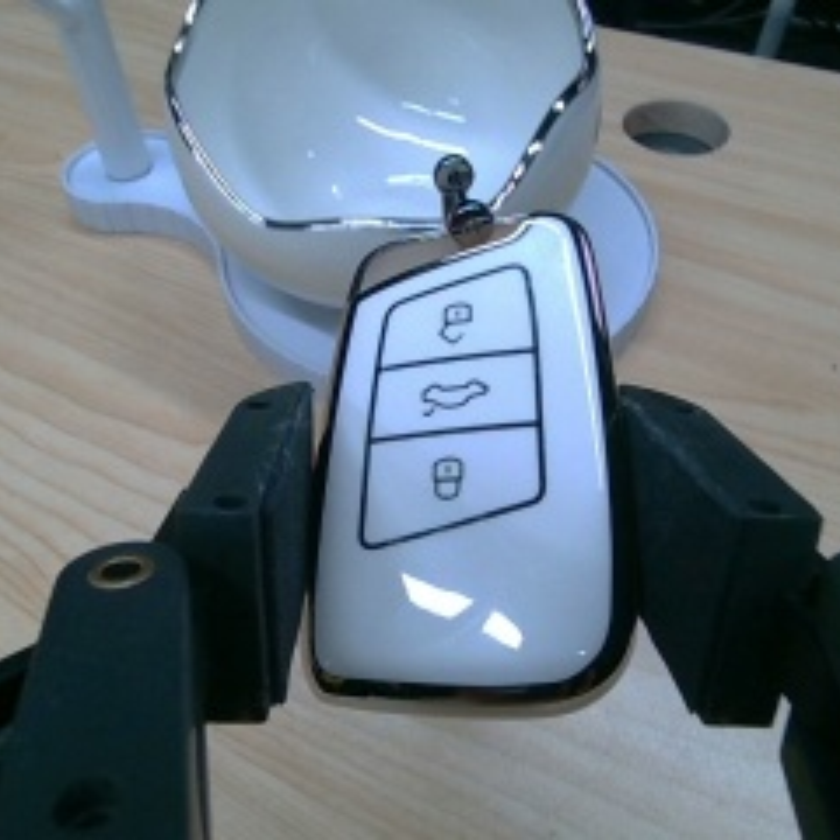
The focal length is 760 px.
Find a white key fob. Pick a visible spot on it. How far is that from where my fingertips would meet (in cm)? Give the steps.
Where the fingertips would meet: pixel (461, 464), depth ≈ 11.2 cm
White key fob: pixel (467, 607), depth ≈ 8.6 cm
Ahead = object depth − fingertip depth = 8.6 − 11.2 = -2.6 cm
Right of the fingertips ≈ -0.1 cm
Down from the fingertips ≈ 1.5 cm
Distance = √(ahead² + right² + down²) = √((-2.6)² + (-0.1)² + 1.5²) = 3.0 cm
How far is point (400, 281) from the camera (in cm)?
12.1
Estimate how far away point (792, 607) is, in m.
0.073
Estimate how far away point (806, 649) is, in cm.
7.1
